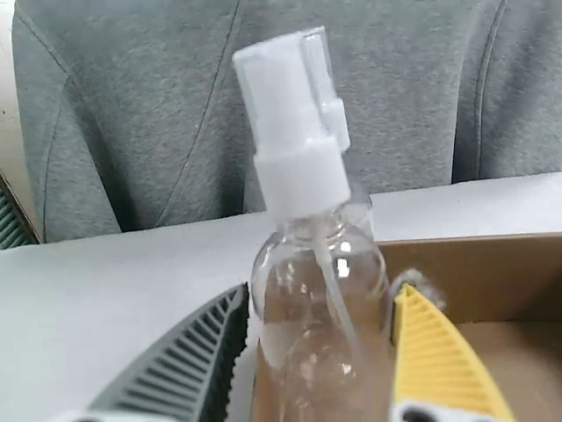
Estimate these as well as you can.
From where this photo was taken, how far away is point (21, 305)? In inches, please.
About 11.4 in
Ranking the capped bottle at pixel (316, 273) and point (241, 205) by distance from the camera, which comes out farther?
Point (241, 205)
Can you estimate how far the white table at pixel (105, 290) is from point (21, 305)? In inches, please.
About 2.3 in
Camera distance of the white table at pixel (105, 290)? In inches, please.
About 11.8 in
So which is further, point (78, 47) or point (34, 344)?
Point (78, 47)
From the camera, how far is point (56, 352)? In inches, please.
About 9.7 in
